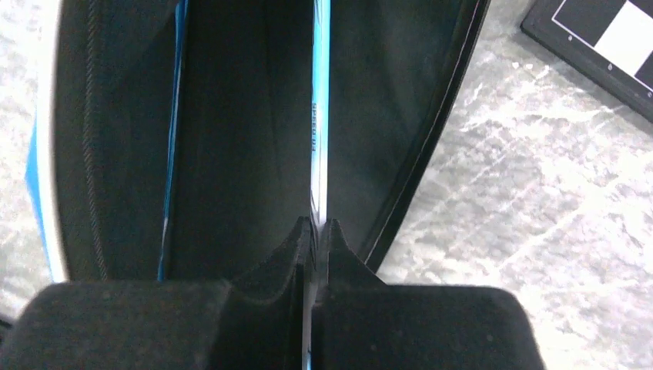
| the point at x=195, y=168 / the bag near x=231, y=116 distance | 2 in |
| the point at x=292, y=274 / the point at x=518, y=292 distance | 10 in |
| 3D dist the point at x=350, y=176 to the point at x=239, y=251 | 4 in |
